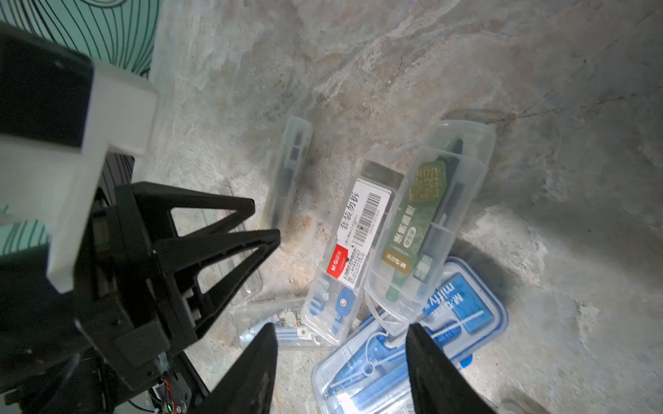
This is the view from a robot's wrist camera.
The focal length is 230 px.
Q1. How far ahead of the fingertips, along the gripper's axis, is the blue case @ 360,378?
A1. approximately 4.2 cm

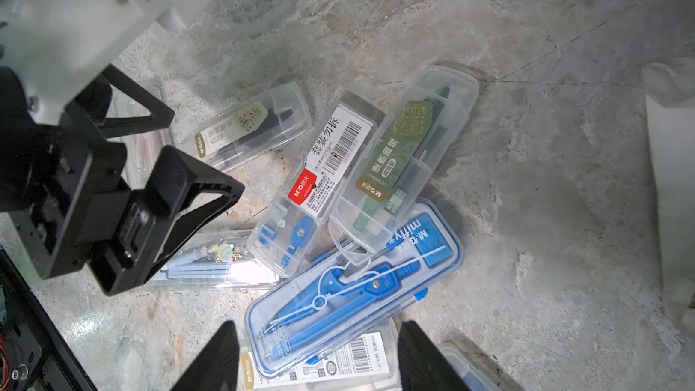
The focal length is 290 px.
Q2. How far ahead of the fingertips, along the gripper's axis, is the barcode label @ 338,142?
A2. approximately 14.1 cm

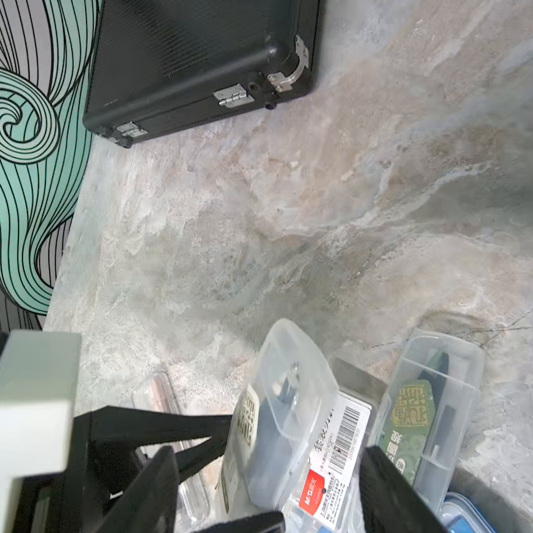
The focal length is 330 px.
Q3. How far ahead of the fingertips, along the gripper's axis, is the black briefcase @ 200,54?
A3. approximately 28.1 cm

